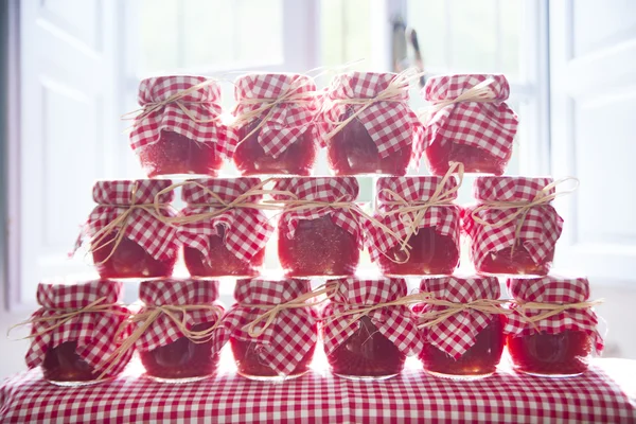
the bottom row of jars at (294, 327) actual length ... 48.8 cm
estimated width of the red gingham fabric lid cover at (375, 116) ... 8.8 cm
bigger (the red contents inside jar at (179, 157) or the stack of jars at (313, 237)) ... the stack of jars
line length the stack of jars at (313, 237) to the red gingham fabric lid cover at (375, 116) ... 12.1 cm
